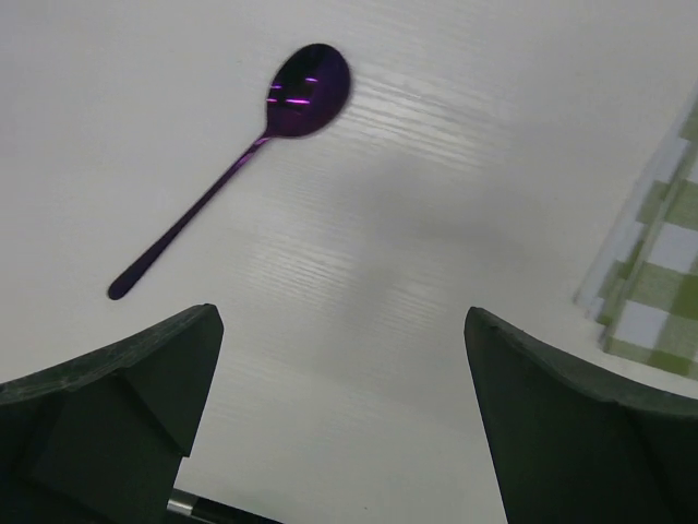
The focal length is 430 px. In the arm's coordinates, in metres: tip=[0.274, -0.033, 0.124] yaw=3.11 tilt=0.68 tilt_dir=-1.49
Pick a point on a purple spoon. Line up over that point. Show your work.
Purple spoon: pixel (309, 92)
Spot straight below the gripper: (365, 252)
Error right in the picture ≈ -0.029 m
Error up in the picture ≈ 0.088 m
Picture right, in the arm's axes = (cos(yaw), sin(yaw)) = (cos(3.11), sin(3.11)) = (-1.000, 0.032)
Picture up, in the arm's axes = (-sin(yaw), cos(yaw)) = (-0.032, -1.000)
Move = error right × picture right + error up × picture up = -0.029 × (-1.000, 0.032) + 0.088 × (-0.032, -1.000) = (0.026, -0.089) m
Target = tip + move = (0.274, -0.033) + (0.026, -0.089) = (0.300, -0.122) m
Distance to move = √(0.026² + (-0.089)²) = 0.093 m
Lined up before the move (within 0.02 m)? 0.093 ≥ 0.02, so no
